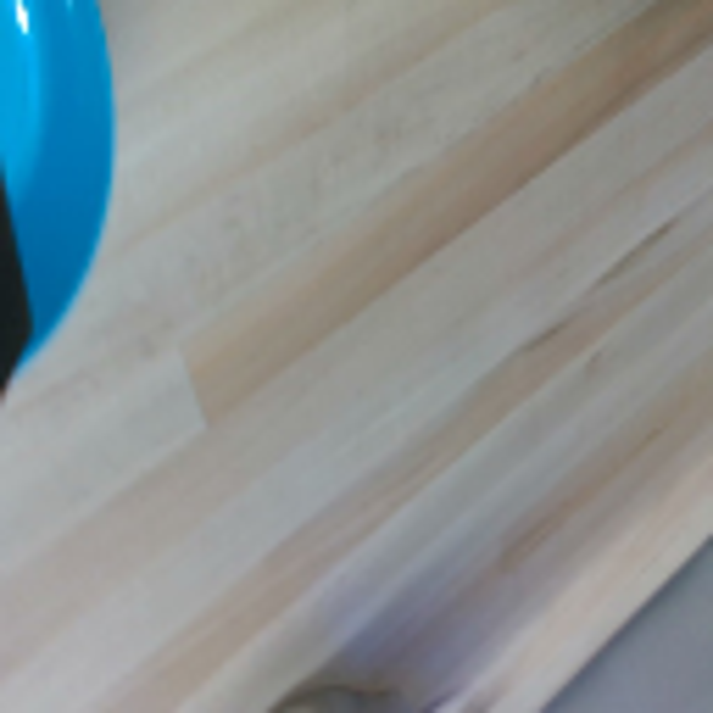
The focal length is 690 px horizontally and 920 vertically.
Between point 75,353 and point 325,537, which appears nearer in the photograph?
point 75,353

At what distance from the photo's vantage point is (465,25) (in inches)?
11.07

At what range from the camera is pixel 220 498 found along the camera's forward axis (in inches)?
12.06

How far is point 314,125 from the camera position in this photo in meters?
0.26

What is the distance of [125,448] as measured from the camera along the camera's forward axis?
272 millimetres

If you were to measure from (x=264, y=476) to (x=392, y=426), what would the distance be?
69 millimetres

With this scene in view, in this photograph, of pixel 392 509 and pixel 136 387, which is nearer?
pixel 136 387

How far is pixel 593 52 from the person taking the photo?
322mm

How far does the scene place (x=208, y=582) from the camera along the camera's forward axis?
322 millimetres

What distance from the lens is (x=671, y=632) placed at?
61.0cm

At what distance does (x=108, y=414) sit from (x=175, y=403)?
2.6 cm

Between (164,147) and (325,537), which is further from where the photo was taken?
(325,537)

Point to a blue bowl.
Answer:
(41, 169)

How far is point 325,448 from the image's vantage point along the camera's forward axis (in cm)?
32.8

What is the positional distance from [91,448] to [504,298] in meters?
0.20

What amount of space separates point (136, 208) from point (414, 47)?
11.7cm

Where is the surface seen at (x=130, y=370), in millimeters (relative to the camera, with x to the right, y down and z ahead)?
(-86, 4, 262)

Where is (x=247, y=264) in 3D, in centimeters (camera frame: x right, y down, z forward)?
(-4.3, -2.7, 27.0)
